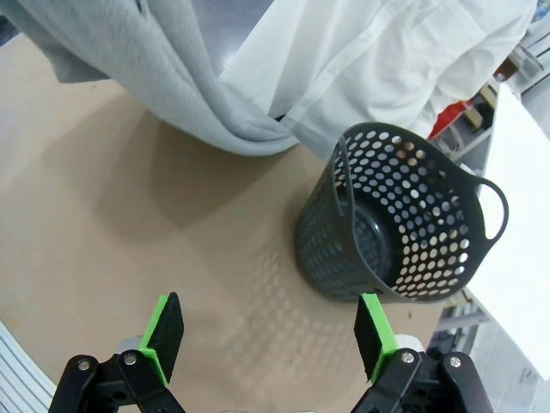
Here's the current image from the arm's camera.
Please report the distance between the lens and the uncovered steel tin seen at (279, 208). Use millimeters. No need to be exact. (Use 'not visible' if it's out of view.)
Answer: not visible
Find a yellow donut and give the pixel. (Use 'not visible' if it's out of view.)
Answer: not visible
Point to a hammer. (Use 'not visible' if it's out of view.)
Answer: not visible
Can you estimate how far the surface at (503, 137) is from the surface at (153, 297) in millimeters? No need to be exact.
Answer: 1194 mm
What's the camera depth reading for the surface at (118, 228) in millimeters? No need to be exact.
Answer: 434 mm
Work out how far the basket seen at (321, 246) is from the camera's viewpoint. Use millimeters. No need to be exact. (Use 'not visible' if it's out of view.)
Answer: 374 mm
